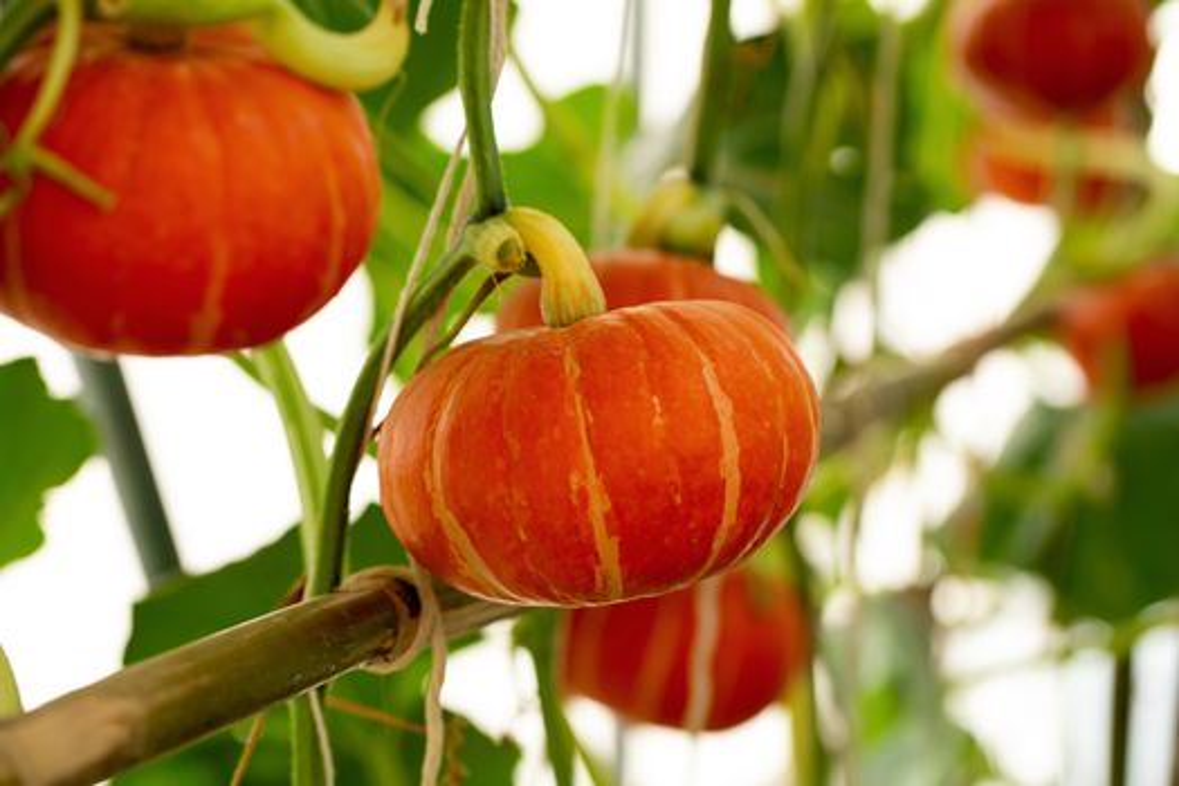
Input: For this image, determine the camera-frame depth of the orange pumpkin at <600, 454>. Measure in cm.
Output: 83.6 centimetres.
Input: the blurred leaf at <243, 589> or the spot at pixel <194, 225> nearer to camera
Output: The spot at pixel <194, 225>.
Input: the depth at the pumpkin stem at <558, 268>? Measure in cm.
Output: 88.0 centimetres.
